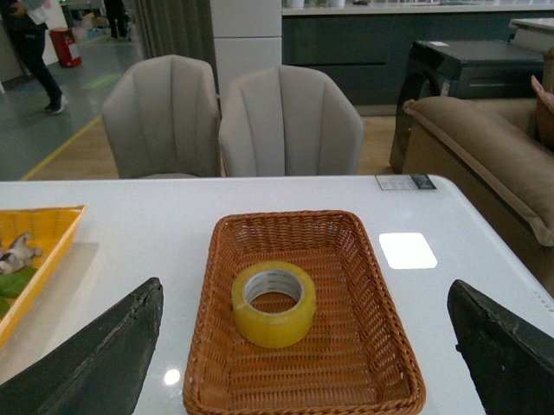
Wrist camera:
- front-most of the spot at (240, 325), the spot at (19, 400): The spot at (19, 400)
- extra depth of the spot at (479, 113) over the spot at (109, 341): 1.214 metres
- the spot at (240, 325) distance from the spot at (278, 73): 0.887 metres
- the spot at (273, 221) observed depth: 0.590 metres
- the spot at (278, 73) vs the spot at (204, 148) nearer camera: The spot at (278, 73)
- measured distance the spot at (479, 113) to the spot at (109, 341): 1.505 metres
